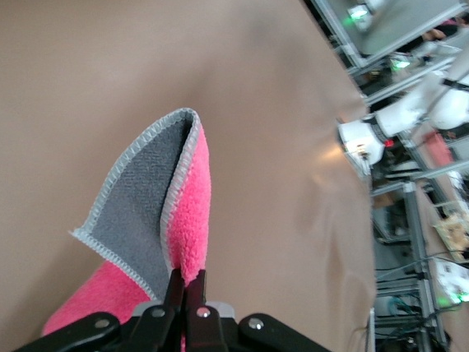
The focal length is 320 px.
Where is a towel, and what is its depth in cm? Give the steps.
Position in the image: (146, 224)
Endpoints: (89, 213), (206, 249)
Apparent span = √((206 - 89)² + (249 - 213)²) = 122 px
Actual span ≈ 6.3 cm
Depth = focal length × actual span / apparent span = 320 × 6.3 / 122 = 16.5 cm
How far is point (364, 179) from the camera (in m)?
1.271
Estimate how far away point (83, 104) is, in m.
0.479
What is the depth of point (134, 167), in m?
0.168
